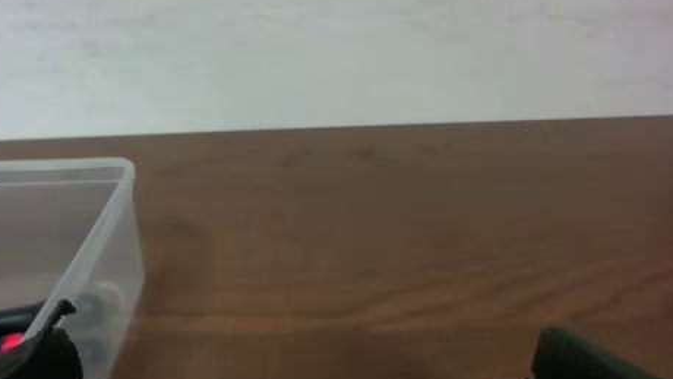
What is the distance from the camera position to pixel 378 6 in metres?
0.55

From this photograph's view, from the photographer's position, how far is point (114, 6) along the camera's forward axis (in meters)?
0.52

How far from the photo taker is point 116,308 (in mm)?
286

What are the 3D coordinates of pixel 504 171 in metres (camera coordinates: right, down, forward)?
(0.177, -0.019, 0.521)

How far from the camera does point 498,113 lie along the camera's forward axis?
63.8cm

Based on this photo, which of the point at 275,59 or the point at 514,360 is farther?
the point at 275,59

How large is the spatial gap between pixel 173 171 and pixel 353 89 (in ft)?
0.80

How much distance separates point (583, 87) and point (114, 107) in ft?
1.96

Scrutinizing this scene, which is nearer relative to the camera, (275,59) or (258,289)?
(258,289)

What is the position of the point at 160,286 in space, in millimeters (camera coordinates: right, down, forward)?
(-137, 75, 357)

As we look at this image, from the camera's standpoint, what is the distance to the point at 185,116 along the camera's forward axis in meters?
0.59

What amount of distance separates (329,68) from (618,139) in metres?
0.36

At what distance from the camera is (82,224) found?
1.112ft

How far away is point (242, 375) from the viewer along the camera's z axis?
0.29 metres

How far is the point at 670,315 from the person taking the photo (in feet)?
1.12

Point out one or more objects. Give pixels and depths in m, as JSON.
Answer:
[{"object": "container wall", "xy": [108, 249], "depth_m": 0.261}, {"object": "pale wall", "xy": [306, 21], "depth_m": 0.549}]

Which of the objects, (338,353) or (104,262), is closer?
(104,262)

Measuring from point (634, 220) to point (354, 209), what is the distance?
0.824ft
